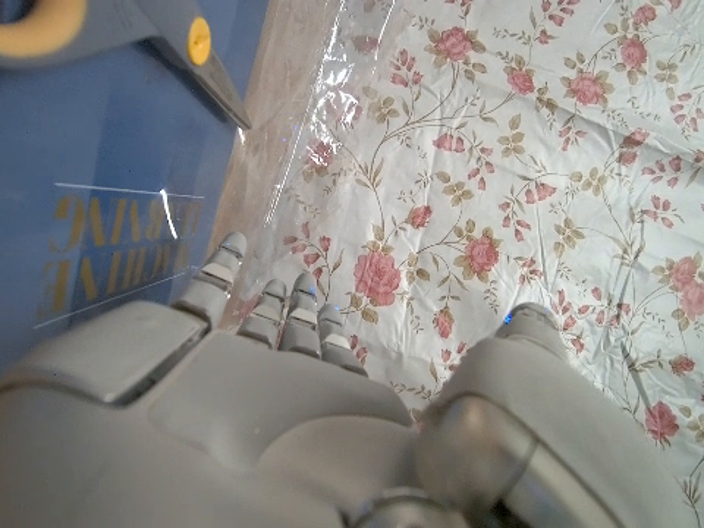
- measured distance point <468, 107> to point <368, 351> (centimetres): 42.0
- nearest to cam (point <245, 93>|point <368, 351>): point <245, 93>
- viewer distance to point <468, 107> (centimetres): 57.9
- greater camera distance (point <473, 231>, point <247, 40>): point <473, 231>
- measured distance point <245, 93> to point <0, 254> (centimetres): 18.3
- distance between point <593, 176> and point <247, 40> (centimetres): 63.3
